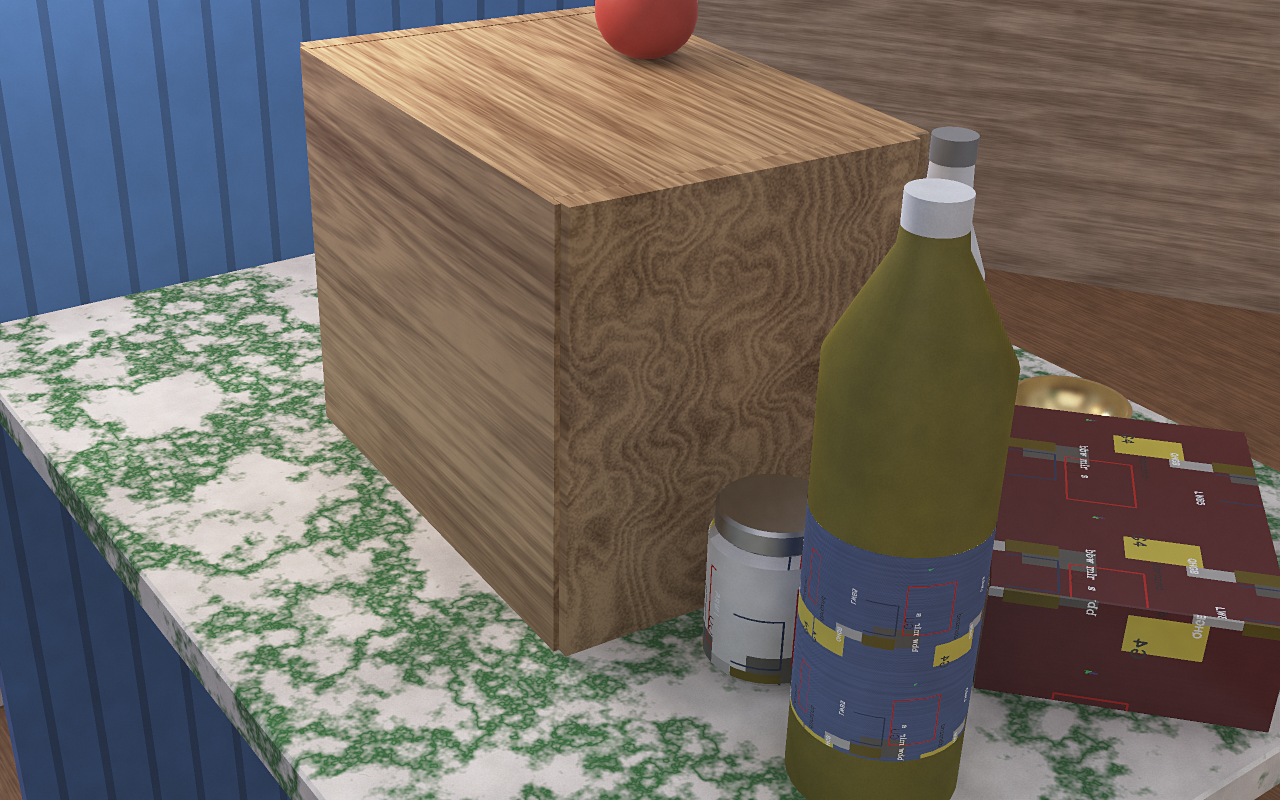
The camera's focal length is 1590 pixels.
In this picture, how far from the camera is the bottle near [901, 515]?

about 69.4 cm

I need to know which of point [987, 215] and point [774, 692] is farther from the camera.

point [987, 215]

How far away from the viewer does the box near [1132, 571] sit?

about 85.9 cm

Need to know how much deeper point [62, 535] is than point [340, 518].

about 34.8 cm

